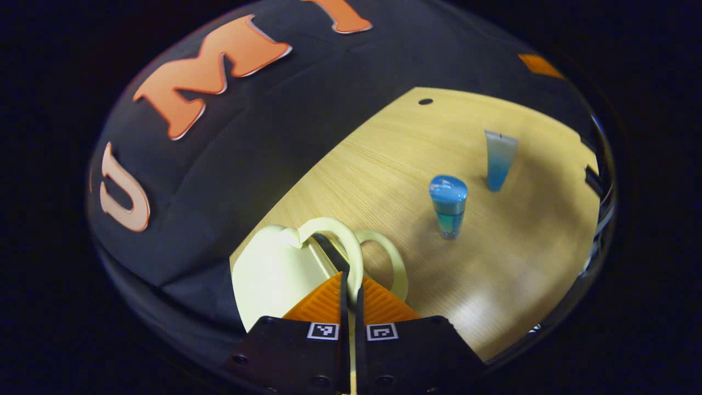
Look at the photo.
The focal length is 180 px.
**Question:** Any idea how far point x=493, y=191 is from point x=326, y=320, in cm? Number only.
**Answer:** 24.4

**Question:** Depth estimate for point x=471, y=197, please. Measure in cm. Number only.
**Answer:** 19.3

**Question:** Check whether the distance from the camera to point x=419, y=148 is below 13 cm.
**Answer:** no

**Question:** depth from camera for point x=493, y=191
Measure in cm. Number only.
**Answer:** 17.6

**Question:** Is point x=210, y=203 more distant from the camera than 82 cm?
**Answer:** no

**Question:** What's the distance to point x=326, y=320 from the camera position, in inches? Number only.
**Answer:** 2.7

